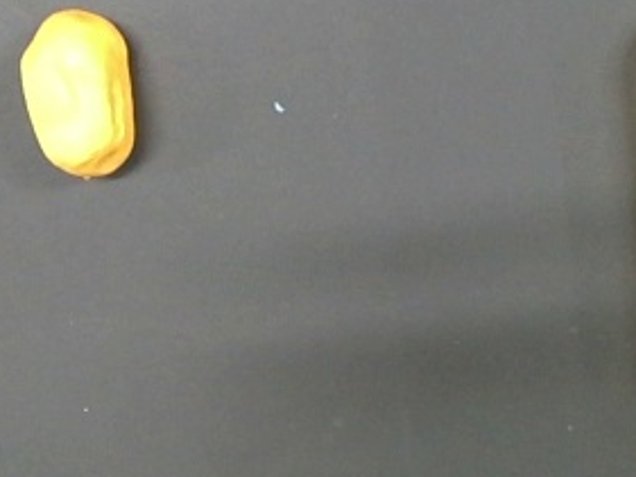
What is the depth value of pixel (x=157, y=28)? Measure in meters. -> About 0.504 m.
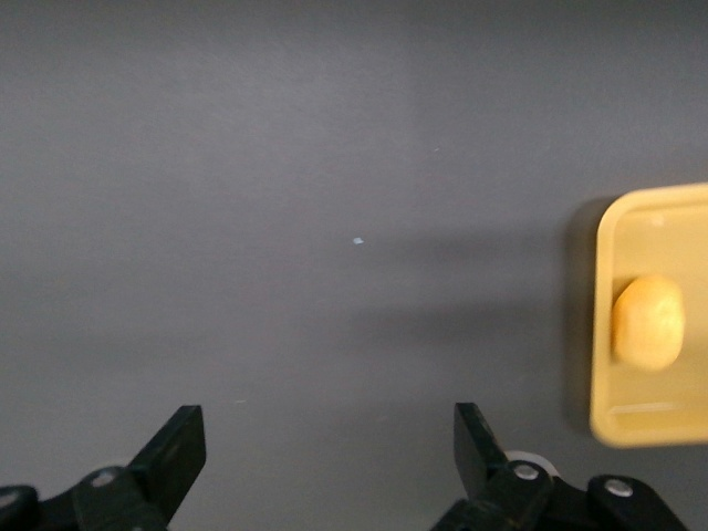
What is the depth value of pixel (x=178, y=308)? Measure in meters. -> About 0.450 m.
